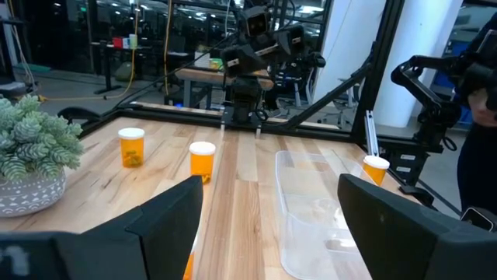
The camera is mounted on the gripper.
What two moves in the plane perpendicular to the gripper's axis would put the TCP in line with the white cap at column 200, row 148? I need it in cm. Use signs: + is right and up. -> [-10, -11]
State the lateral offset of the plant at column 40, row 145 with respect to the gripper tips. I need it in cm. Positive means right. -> -27
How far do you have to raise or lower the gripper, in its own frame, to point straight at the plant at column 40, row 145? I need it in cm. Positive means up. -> -5
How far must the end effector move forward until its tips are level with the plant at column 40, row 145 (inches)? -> 7
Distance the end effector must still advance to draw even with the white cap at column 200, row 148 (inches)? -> 13
